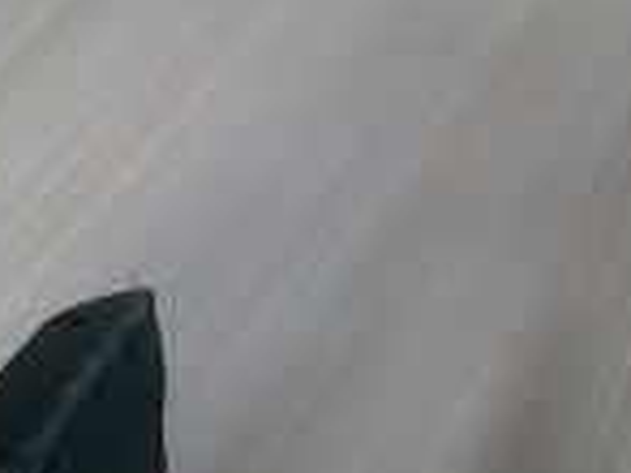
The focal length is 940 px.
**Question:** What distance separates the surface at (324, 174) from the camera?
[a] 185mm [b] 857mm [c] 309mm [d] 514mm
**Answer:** a

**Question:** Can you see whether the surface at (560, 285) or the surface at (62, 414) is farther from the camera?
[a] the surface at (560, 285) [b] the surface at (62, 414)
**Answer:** a

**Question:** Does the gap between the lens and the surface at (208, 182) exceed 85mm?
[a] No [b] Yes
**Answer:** b

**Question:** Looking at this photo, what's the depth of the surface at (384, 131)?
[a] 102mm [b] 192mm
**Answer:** b

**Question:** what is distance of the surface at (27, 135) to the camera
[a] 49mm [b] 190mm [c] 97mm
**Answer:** b

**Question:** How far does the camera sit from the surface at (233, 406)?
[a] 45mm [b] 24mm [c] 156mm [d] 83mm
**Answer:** c

